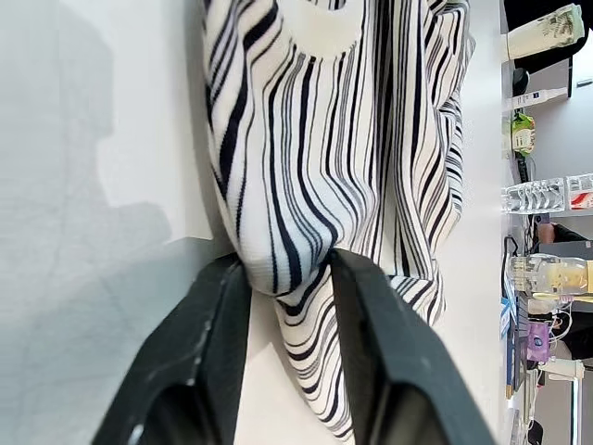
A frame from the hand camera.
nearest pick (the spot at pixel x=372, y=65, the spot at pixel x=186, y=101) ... The spot at pixel x=186, y=101
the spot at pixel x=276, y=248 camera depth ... 0.086m
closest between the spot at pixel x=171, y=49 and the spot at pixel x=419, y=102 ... The spot at pixel x=171, y=49
